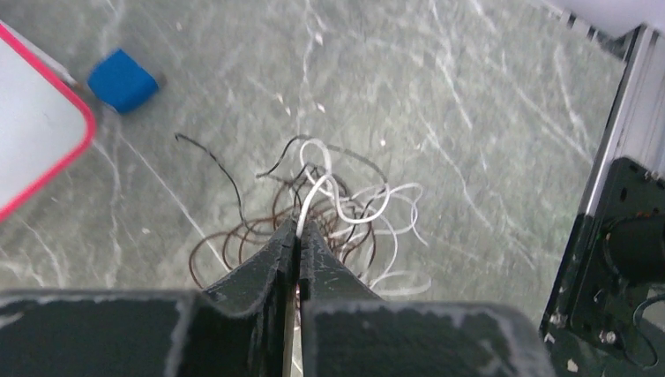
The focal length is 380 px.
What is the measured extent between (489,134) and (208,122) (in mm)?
279

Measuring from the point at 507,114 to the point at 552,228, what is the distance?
12.4cm

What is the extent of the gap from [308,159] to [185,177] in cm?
10.8

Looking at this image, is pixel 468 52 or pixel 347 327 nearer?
pixel 347 327

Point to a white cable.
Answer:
(310, 193)

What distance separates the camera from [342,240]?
0.337 meters

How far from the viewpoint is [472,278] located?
0.356 meters

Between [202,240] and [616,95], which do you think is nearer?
[202,240]

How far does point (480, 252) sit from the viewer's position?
36.4 centimetres

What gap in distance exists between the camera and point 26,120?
0.238m

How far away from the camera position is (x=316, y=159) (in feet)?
1.142

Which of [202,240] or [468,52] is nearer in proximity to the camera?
[202,240]

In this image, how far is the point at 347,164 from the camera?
1.162 feet

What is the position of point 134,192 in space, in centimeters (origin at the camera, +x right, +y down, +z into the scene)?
(-16.4, 0.4, 30.7)

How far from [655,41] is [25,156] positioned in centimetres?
66.8

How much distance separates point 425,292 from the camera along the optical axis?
34.4cm

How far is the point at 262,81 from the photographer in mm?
354

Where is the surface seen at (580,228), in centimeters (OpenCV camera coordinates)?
(25.1, 4.0, 39.4)
